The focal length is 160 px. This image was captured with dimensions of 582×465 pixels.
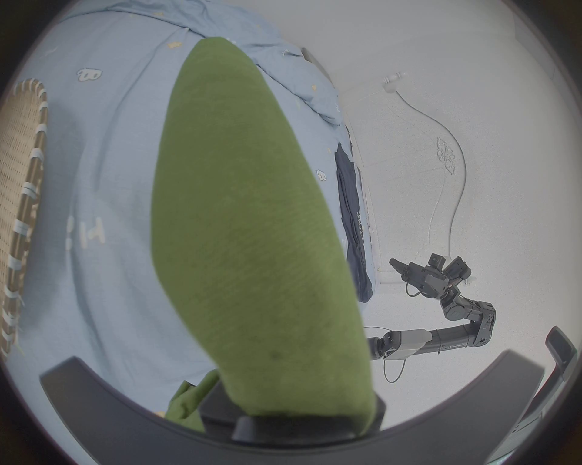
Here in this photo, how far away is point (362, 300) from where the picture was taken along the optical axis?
614mm

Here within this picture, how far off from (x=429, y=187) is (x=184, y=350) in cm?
110.7

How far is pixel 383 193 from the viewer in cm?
84.7

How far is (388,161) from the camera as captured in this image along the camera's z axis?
81.2 centimetres

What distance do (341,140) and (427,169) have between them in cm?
51.9

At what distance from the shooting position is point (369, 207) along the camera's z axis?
90.7 centimetres

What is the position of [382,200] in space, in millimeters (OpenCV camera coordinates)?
(551, -194, 850)

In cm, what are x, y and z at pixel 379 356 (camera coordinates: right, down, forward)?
(29.8, 41.7, 39.7)

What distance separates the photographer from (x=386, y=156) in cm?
81.4

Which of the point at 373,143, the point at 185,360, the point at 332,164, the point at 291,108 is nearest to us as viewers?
the point at 185,360

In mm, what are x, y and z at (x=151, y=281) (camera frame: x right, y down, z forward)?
(-157, 54, 136)

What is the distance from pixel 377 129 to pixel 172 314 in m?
1.26

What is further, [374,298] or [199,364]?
[374,298]

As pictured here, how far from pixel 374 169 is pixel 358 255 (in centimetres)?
61.2

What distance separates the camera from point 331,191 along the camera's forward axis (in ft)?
1.77

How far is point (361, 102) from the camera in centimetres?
87.3

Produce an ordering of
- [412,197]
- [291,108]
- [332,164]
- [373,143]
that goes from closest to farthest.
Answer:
[291,108]
[332,164]
[412,197]
[373,143]

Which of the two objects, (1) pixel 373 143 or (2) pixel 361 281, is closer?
(2) pixel 361 281

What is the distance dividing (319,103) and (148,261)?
771 mm

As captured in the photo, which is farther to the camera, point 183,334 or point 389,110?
point 389,110

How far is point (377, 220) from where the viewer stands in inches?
34.56

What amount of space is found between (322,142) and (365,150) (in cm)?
52.7

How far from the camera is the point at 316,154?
0.50m
